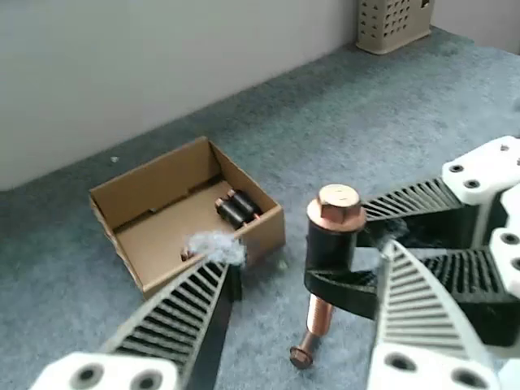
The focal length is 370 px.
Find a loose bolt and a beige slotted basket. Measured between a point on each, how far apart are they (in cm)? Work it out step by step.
Loose bolt: pixel (300, 356), depth ≈ 29.6 cm
Beige slotted basket: pixel (394, 20), depth ≈ 63.7 cm
Difference across the image ≈ 47.6 cm
Depth difference = 63.7 - 29.6 = 34.1 cm
Straight-line distance = √(difference across the image² + depth difference²) = √(47.6² + 34.1²) = 58.6 cm
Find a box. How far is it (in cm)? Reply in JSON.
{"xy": [269, 224], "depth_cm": 36.1}
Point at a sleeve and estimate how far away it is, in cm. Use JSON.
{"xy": [331, 247], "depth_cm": 13.6}
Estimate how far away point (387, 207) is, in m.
0.158
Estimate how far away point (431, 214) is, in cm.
14.9
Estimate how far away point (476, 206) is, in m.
0.141
